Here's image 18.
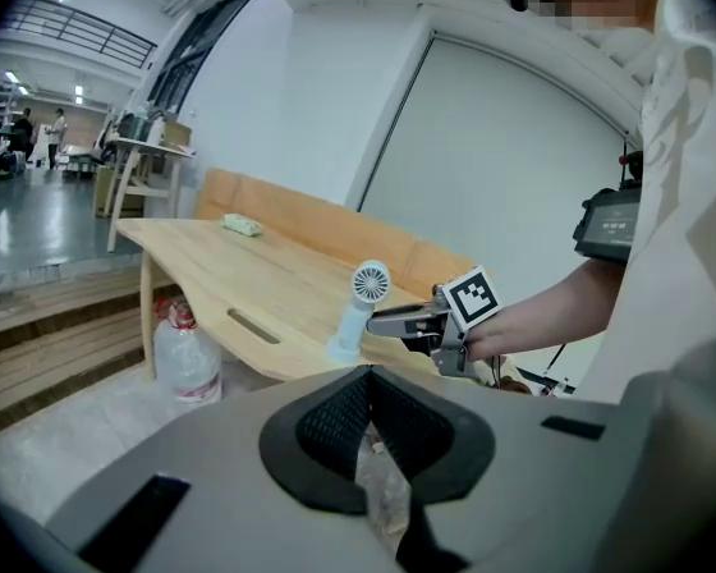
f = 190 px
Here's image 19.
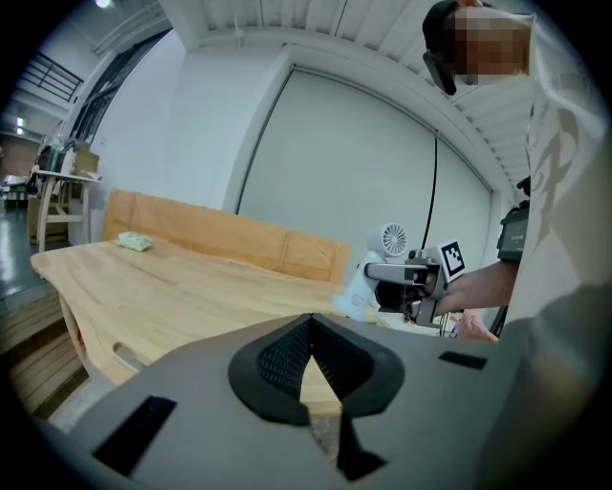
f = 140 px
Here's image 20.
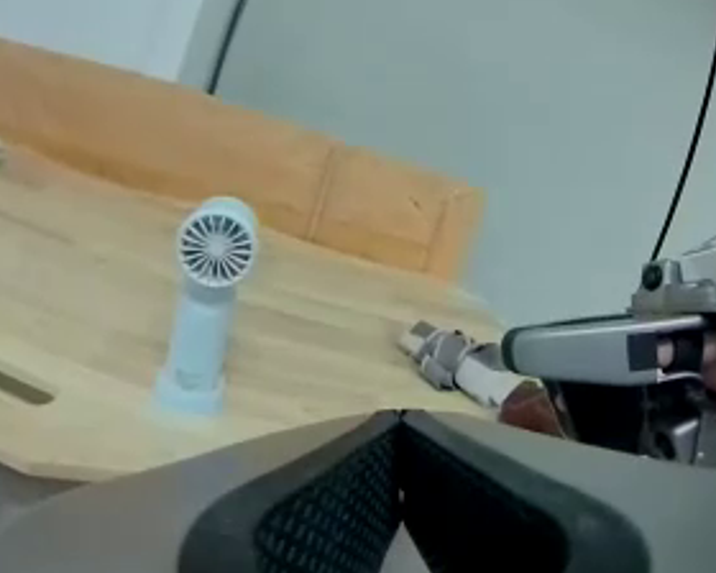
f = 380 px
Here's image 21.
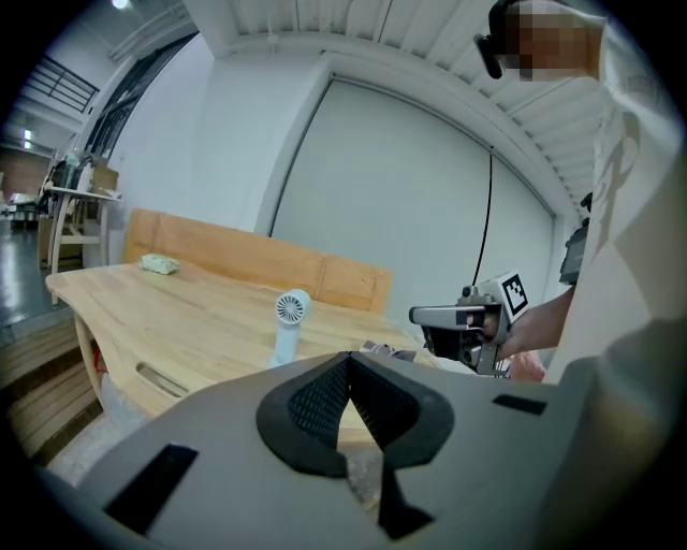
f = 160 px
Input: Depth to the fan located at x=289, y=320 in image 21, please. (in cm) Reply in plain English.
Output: Its depth is about 29.0cm.
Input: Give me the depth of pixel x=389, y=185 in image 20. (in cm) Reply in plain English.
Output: Looks like 96.2cm.
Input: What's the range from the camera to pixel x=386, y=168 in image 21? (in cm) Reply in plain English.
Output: About 109.6cm.
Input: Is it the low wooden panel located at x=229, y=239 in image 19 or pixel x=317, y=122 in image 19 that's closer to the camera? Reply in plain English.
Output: The low wooden panel located at x=229, y=239 in image 19 is nearer the lens.
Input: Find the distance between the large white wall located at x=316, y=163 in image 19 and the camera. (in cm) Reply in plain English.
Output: I'd estimate 106.2cm.
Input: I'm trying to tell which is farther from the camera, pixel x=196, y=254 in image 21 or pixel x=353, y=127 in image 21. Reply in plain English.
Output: That would be pixel x=353, y=127 in image 21.
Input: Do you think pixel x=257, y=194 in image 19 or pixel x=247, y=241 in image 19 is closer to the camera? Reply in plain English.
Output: Pixel x=247, y=241 in image 19, I think.
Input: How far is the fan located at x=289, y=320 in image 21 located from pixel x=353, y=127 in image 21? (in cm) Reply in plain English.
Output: Roughly 146.2cm in a straight line.
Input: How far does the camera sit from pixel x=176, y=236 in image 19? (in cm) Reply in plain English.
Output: Around 73.8cm.
